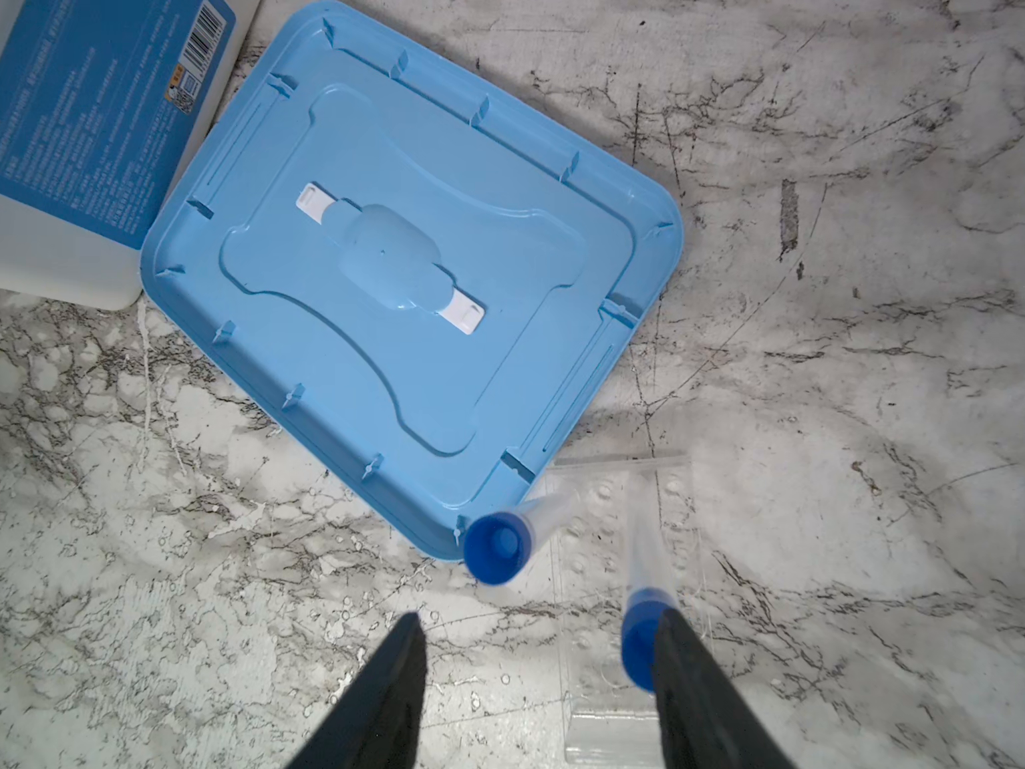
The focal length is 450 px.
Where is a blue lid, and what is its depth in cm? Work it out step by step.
Pixel: (413, 262)
Edge pixels: (291, 432), (512, 97)
Size in the image = sqrt((512 - 291)**2 + (432 - 97)**2) = 401 px
Actual size ~ 25.1 cm
Distance from the camera = focal length * actual size / size in the image = 450 * 25.1 / 401 = 28.2 cm
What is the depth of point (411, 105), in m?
0.312
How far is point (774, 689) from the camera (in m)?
0.232
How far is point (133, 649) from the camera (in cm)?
31.0
